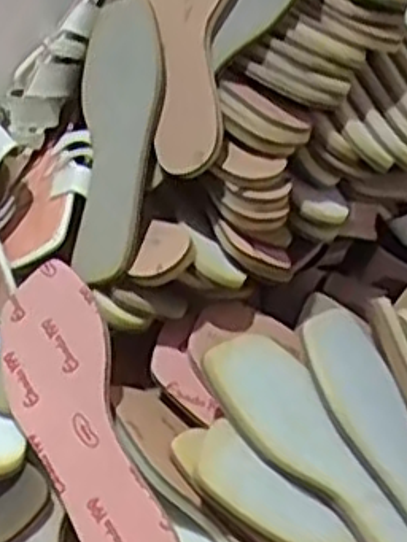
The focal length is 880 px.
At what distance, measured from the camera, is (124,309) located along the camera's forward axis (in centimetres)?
62.0

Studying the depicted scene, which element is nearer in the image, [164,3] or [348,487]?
[348,487]

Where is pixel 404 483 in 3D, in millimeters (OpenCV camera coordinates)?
(138, 146, 602)

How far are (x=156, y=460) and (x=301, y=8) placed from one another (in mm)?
355

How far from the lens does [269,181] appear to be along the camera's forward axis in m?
0.63

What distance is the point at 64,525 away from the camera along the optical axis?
0.55 meters

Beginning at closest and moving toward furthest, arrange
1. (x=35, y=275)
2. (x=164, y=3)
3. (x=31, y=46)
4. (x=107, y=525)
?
1. (x=107, y=525)
2. (x=35, y=275)
3. (x=164, y=3)
4. (x=31, y=46)

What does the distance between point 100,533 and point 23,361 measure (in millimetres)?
133

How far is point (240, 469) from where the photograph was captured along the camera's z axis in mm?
569

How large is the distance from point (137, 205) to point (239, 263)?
0.08 metres

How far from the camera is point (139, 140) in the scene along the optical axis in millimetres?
636

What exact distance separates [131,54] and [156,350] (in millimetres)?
222

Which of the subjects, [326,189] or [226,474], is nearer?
[226,474]

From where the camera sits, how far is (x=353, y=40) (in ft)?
2.12

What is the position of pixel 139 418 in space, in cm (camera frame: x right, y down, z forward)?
(-4.4, 10.1, 59.3)

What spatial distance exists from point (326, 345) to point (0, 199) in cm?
27.7

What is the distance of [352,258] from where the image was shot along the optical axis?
2.652 ft

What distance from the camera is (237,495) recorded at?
56.5 cm

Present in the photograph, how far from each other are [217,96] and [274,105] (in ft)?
0.14

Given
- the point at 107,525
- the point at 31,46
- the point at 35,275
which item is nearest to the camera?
the point at 107,525

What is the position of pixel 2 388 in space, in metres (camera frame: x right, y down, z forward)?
(-0.139, 0.081, 0.601)

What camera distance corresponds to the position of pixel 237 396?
0.57 metres
